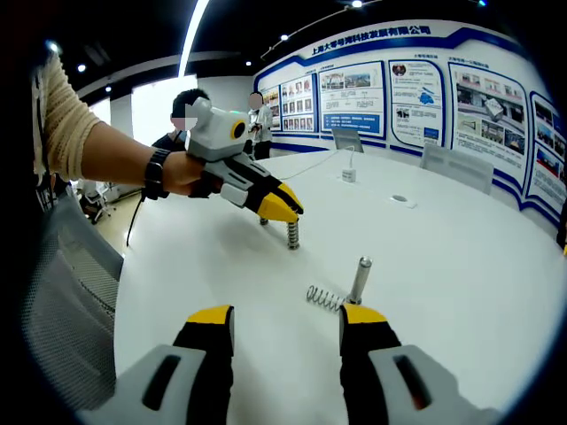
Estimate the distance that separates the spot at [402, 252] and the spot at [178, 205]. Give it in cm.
49.7 cm
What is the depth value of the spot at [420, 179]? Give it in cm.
58.7 cm
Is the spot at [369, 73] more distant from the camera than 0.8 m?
Yes
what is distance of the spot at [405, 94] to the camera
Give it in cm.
141.9 cm
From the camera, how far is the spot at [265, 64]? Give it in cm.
327.9 cm
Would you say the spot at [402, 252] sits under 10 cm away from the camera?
No
